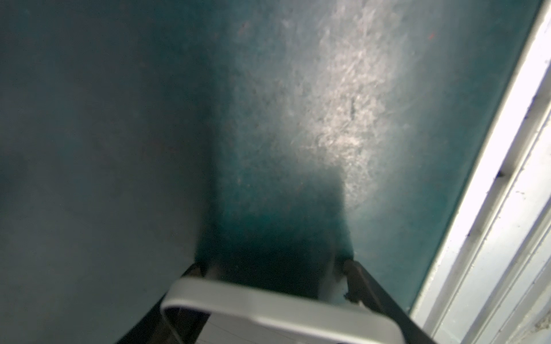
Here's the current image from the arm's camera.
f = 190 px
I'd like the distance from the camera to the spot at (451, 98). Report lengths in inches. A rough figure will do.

Approx. 3 in

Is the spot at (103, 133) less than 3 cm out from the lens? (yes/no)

No

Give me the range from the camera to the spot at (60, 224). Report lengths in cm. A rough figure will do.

Approx. 9 cm

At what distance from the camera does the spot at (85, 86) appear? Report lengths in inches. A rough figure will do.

Approx. 3 in

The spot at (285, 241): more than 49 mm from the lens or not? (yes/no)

Yes

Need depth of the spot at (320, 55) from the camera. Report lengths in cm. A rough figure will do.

Approx. 6 cm

